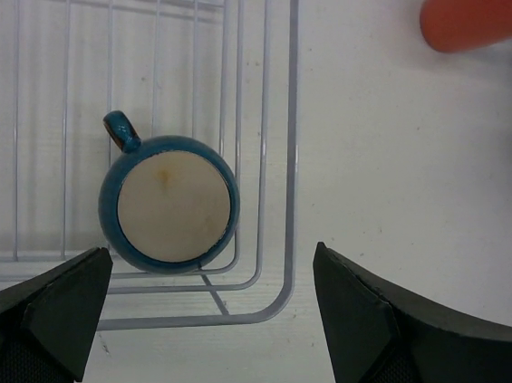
**Question:** If the image were displayed upside down on a monitor, which of the orange cup at (458, 20) or the light blue cup at (169, 234) would a viewer see further down the screen?
1. the light blue cup
2. the orange cup
**Answer:** 2. the orange cup

**Question:** Poking the light blue cup at (169, 234) so it drifts away from the orange cup at (458, 20): left or right side, as the camera sees it?
1. right
2. left
**Answer:** 1. right

**Question:** Suppose the light blue cup at (169, 234) gets nudged to the left in the picture; would it end up more centred?
1. no
2. yes
**Answer:** 1. no

**Question:** Suppose you stand behind the camera facing the same way. Which shoulder, right or left, is the orange cup at (458, 20) farther from?
1. left
2. right
**Answer:** 1. left

**Question:** If you slide a card upward over the picture from the bottom, which of the orange cup at (458, 20) or the light blue cup at (169, 234) disappears sooner?
1. the light blue cup
2. the orange cup
**Answer:** 1. the light blue cup

